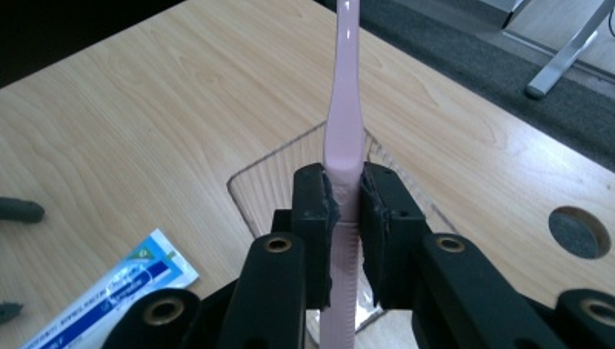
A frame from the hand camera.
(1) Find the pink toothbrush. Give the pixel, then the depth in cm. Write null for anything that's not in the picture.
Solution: (345, 126), 9.6 centimetres
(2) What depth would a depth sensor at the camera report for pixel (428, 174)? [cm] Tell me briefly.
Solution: From the lens, pixel (428, 174) is about 32.2 centimetres away.
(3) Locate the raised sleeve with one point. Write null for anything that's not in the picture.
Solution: null
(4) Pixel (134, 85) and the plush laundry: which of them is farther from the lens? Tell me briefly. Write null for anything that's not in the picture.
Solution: null
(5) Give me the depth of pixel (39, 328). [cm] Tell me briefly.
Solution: Relative to the camera, pixel (39, 328) sits at a depth of 26.0 centimetres.
